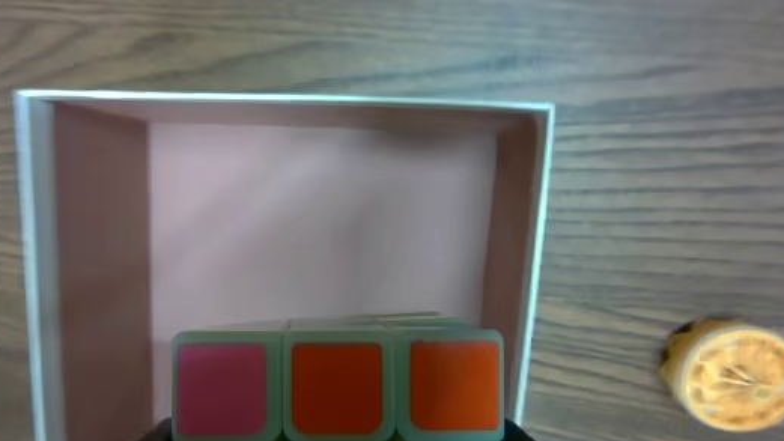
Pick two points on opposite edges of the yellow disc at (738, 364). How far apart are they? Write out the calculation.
Physical span ≈ 5.0 cm
Edges: (719, 427), (750, 325)
Span in pixels = √((750 − 719)² + (427 − 325)²) = 107 px
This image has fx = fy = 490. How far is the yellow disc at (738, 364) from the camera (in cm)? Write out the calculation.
Distance from the camera = focal length × physical span ÷ span in pixels = 490 × 5.0 ÷ 107 = 22.9 cm
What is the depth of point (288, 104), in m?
0.178
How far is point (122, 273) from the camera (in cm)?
25.5
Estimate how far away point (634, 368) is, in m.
0.253
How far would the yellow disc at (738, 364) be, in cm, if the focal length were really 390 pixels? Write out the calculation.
Distance from the camera = focal length × physical span ÷ span in pixels = 390 × 5.0 ÷ 107 = 18.2 cm
